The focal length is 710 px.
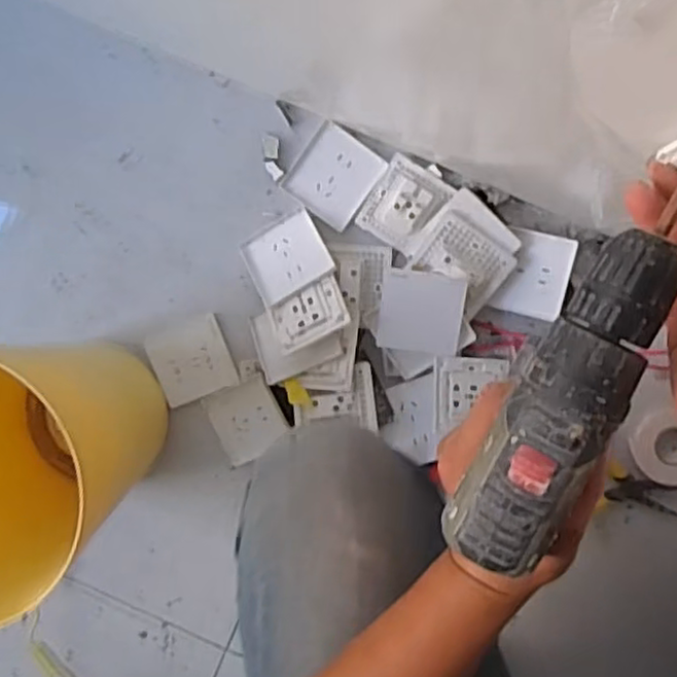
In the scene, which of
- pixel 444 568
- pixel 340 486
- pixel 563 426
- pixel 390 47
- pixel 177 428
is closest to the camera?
pixel 563 426

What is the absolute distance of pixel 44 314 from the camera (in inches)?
31.79

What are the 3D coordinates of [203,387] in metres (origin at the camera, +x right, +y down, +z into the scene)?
(-0.152, 0.055, 0.793)

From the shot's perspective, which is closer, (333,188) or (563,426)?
(563,426)

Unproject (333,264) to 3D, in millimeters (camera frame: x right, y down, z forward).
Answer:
(-5, -76, 734)

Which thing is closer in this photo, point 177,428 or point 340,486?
point 340,486

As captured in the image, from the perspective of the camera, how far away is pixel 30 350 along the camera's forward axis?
72.8 cm

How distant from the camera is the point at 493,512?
32.6 centimetres

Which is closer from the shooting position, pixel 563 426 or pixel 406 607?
pixel 563 426

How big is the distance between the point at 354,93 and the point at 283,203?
5.38 inches

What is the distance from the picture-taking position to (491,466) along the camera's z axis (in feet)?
1.08

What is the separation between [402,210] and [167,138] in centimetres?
27.6

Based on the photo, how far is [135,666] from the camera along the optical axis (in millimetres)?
836

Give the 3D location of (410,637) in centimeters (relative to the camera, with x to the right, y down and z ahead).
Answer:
(4.0, 16.9, 40.0)

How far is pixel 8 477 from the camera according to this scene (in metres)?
0.76

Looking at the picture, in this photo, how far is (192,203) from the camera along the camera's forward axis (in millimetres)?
786

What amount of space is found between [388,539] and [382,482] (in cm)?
3.8

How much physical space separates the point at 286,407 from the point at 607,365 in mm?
484

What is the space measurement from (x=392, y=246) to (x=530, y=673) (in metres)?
0.48

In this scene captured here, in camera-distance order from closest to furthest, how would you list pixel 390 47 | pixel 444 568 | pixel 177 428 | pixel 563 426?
pixel 563 426 → pixel 444 568 → pixel 390 47 → pixel 177 428

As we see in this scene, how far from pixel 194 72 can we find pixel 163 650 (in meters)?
0.66

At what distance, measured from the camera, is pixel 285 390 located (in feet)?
2.46

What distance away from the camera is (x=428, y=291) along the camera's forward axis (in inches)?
28.55
